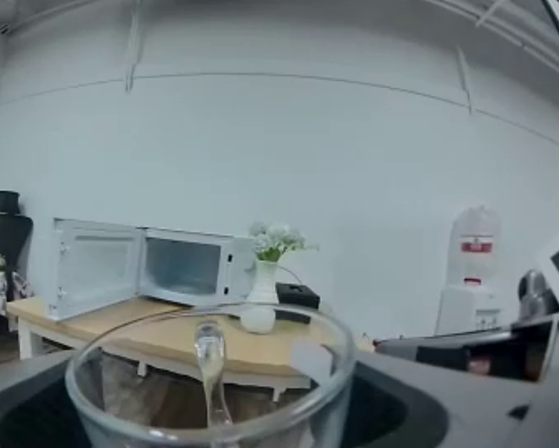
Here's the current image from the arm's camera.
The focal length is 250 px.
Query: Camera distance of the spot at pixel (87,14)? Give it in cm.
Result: 154 cm
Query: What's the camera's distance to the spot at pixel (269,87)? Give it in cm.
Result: 163 cm
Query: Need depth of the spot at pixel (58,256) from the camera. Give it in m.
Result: 0.41 m
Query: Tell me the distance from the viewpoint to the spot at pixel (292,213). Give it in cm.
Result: 156 cm
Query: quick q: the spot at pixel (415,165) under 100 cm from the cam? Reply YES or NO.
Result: NO
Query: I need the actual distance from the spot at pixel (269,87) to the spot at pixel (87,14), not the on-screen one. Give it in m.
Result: 2.06 m
